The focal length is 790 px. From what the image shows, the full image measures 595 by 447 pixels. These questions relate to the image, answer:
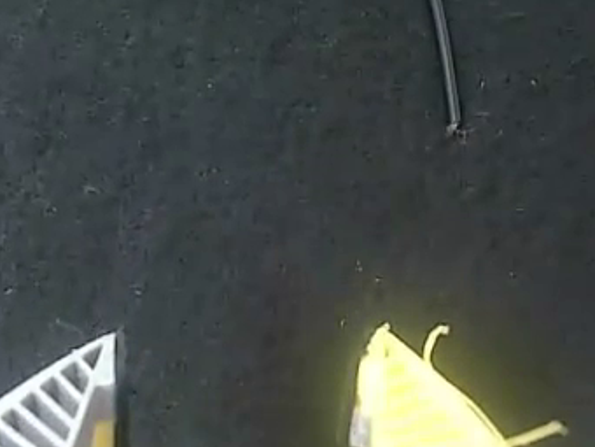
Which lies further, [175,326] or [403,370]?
[175,326]

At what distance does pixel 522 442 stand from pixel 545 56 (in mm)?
86

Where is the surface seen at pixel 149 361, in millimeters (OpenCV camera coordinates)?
(-31, 29, 166)

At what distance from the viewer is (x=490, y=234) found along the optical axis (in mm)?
179

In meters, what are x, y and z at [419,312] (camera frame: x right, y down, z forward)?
(0.025, 0.019, 0.173)

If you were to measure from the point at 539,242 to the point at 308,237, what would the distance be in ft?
0.161

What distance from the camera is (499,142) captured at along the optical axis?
0.606 ft

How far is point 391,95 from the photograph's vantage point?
0.186 m

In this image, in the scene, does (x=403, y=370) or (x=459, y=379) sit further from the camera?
(x=459, y=379)

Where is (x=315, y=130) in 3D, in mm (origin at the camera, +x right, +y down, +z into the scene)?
(4, -21, 183)

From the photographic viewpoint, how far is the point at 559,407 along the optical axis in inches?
6.66

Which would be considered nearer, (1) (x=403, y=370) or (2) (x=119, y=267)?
(1) (x=403, y=370)

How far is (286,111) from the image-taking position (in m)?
0.184

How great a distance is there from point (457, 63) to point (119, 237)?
0.285 feet

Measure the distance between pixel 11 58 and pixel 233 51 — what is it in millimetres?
53

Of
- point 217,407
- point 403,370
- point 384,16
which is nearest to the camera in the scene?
point 403,370

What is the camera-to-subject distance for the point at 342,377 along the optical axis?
16.8 cm

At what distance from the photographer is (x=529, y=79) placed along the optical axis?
0.622 feet

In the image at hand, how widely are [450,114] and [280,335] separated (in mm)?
63

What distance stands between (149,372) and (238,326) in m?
0.021

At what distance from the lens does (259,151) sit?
0.593 ft

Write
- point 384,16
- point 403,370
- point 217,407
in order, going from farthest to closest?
1. point 384,16
2. point 217,407
3. point 403,370

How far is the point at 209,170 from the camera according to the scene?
0.179m
